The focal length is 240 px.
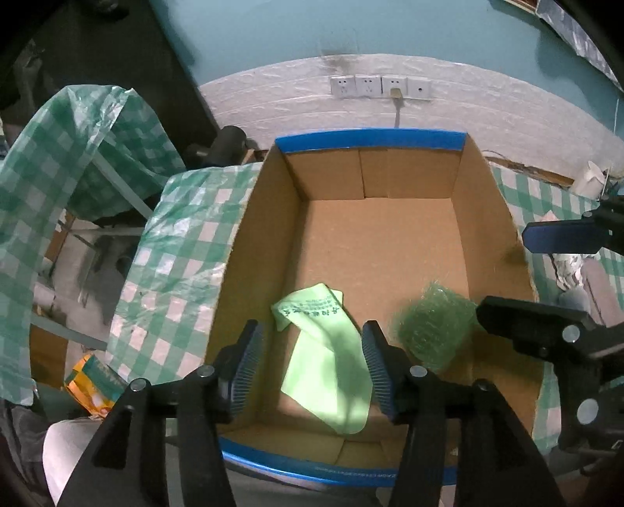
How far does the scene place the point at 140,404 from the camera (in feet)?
0.17

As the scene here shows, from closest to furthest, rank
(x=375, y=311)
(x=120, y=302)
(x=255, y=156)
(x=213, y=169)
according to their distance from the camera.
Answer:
(x=375, y=311) < (x=120, y=302) < (x=213, y=169) < (x=255, y=156)

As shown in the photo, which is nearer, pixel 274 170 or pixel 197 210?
pixel 274 170

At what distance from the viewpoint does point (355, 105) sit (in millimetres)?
690

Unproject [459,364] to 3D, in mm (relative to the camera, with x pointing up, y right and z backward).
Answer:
(-103, 151, -193)

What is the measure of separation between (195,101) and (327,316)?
2.996ft

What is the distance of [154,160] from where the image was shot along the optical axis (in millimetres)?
429

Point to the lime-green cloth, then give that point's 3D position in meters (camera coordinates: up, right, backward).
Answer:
[327,362], at (-0.096, 0.017, -0.217)

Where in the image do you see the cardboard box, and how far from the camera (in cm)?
(483, 218), 18.6 cm

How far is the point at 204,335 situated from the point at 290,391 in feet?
0.47

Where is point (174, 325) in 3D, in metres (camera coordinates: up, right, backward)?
(-0.089, -0.194, -0.294)

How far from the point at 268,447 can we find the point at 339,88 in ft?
2.90

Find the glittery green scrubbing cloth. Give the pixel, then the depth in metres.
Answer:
(428, 334), 0.175 metres

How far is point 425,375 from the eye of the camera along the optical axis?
0.233ft

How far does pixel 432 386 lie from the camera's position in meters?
0.07

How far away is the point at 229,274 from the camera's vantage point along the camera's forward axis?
177mm

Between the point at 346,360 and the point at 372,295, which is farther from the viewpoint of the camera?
the point at 372,295

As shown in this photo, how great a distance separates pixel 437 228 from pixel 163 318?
400 millimetres

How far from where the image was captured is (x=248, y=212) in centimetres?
20.5

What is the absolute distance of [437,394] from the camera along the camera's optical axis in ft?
0.20
